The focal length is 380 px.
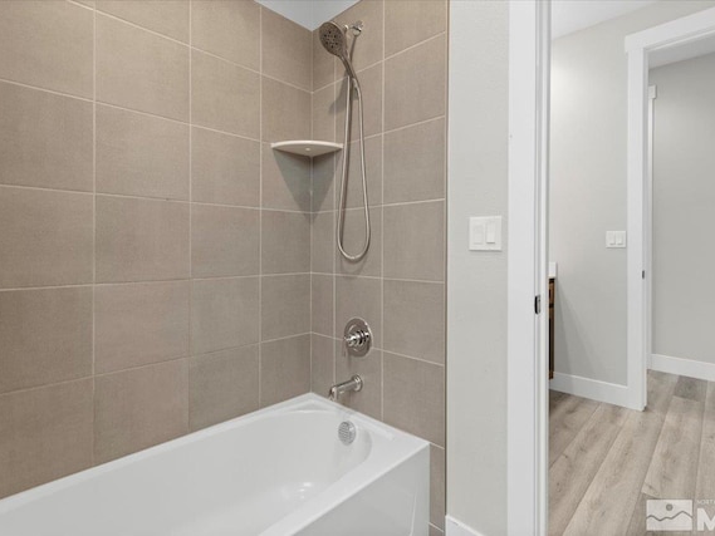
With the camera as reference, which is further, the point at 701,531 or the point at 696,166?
the point at 696,166

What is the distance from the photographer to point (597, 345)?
2.63 meters

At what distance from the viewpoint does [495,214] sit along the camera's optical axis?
1.22m

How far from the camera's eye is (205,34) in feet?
4.87

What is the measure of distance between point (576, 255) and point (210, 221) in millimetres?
2518

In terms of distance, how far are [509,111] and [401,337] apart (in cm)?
89

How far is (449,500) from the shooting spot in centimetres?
136

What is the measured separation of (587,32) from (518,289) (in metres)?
2.61

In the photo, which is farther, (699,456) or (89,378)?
(699,456)

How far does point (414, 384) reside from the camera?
4.80ft

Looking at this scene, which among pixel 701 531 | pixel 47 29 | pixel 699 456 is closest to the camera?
pixel 47 29

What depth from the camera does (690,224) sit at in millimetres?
2922

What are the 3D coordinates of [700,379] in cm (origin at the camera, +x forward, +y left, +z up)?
(289, -274, -89)

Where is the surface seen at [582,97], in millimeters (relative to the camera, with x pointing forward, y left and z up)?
(2679, -1639, 1243)

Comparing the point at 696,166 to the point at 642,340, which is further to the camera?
the point at 696,166

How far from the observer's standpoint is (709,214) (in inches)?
111

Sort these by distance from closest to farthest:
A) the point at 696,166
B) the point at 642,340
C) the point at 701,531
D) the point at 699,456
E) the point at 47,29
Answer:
the point at 47,29 < the point at 701,531 < the point at 699,456 < the point at 642,340 < the point at 696,166

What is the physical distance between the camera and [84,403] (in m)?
1.26

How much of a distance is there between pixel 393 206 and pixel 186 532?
4.56 ft

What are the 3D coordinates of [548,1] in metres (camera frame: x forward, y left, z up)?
(1.16, -0.60, 0.84)

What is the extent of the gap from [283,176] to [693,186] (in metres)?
3.23

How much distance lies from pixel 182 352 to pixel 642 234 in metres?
2.69

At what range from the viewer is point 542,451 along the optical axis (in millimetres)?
1169
